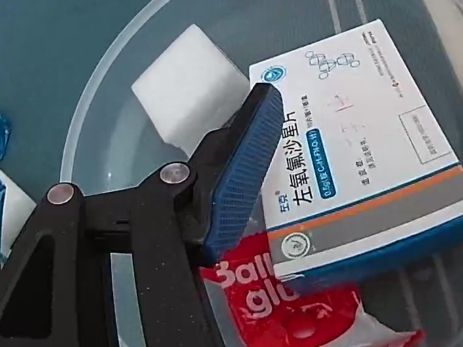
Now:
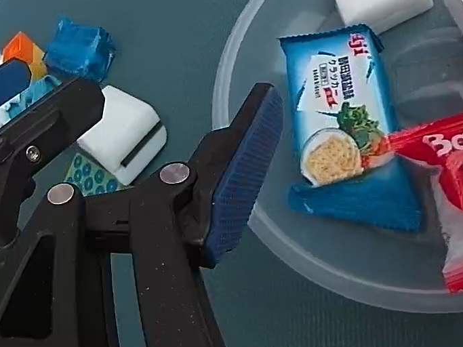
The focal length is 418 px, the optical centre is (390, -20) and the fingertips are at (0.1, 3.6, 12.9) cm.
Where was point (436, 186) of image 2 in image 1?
[230, 317]
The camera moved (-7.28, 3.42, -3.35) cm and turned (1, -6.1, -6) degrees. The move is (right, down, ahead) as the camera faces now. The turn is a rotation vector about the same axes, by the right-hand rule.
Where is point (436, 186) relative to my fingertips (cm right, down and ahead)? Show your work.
Same point in image 1: (230, 317)
Lens distortion: too large to triangulate
Depth ≈ 14.4 cm
Right of the camera ≈ 1.8 cm
Down from the camera ≈ 7.8 cm
From the fingertips = (right, down, depth) - fingertips = (1.8, 7.8, 14.4) - (0.1, 3.6, 12.9) = (1.7, 4.2, 1.5) cm
Between the fingers? no
